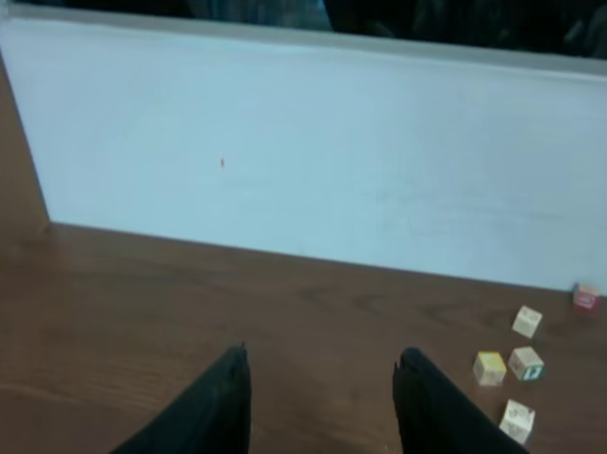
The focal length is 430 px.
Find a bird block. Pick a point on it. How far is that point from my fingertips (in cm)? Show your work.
Where the fingertips would meet: at (319, 370), depth ≈ 9.5 cm
Bird block: at (491, 369), depth ≈ 54.8 cm
Ahead = object depth - fingertip depth = 54.8 - 9.5 = 45.3 cm
Right of the fingertips ≈ 21.8 cm
Down from the fingertips ≈ 16.1 cm
Straight-line distance = sqrt(ahead^2 + right^2 + down^2) = sqrt(45.3^2 + 21.8^2 + 16.1^2) = 52.8 cm
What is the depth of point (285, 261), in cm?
76.5
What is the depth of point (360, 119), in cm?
64.3
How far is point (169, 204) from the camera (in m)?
0.76
